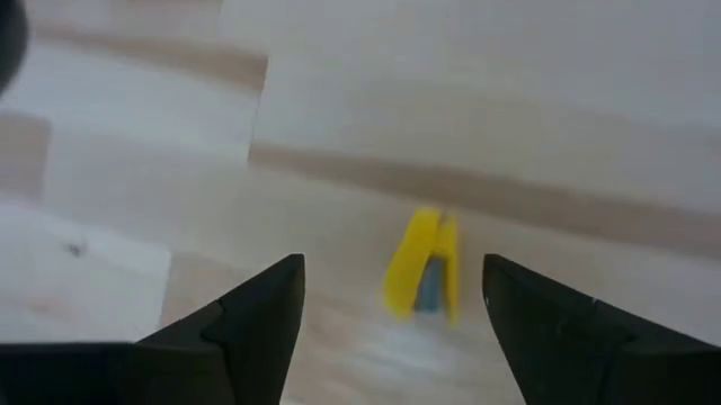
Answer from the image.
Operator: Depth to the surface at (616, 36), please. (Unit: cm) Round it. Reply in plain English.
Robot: From the viewpoint of this photo, the surface at (616, 36) is 13 centimeters away.
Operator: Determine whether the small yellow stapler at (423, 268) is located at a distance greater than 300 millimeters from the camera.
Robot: no
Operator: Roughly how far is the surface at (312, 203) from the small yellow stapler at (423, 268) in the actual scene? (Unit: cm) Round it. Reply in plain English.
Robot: Going straight from the surface at (312, 203) to the small yellow stapler at (423, 268) covers 5 centimeters.
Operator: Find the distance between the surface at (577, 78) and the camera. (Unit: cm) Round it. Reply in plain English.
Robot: From the viewpoint of this photo, the surface at (577, 78) is 13 centimeters away.
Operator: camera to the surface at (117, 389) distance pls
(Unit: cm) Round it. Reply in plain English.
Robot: The surface at (117, 389) appears at a camera distance of 4 centimeters.
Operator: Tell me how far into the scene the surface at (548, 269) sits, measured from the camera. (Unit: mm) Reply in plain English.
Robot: From where the picture was taken, the surface at (548, 269) is about 132 millimeters away.
